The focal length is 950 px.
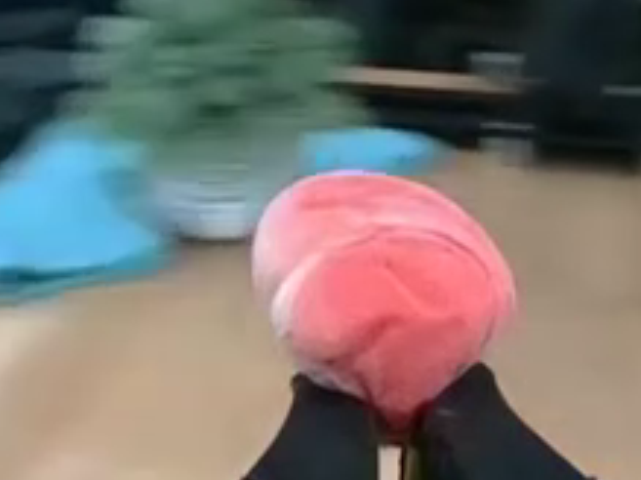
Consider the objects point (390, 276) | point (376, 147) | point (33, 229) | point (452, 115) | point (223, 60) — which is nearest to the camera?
point (390, 276)

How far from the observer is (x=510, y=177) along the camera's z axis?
0.618 meters

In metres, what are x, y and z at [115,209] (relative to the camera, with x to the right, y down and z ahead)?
(-0.117, -0.018, 0.537)

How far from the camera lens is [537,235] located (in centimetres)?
54.2

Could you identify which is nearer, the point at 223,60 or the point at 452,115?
the point at 223,60

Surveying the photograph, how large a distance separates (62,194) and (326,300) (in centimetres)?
48.0

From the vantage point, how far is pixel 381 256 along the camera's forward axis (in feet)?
0.318

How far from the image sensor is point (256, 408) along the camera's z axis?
395 mm

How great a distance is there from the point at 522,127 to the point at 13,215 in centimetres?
33.9

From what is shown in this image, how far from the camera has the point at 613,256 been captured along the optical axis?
521 mm

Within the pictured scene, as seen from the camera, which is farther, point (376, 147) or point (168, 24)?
point (376, 147)

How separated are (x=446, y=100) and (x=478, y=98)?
24 mm

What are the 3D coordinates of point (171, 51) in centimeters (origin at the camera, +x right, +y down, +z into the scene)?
(-7.5, -9.4, 47.3)

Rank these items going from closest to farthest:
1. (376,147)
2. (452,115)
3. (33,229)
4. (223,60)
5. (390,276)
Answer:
1. (390,276)
2. (223,60)
3. (33,229)
4. (376,147)
5. (452,115)

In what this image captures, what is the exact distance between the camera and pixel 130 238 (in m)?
0.508

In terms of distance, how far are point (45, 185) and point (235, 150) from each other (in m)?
0.144

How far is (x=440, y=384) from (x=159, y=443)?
297 mm

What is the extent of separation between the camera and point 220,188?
1.638ft

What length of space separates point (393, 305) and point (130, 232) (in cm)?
43.4

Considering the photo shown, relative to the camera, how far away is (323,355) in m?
0.094

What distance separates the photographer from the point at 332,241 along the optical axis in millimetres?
98

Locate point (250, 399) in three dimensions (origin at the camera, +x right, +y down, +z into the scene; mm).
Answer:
(-30, 67, 401)

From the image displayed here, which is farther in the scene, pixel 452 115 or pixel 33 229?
pixel 452 115
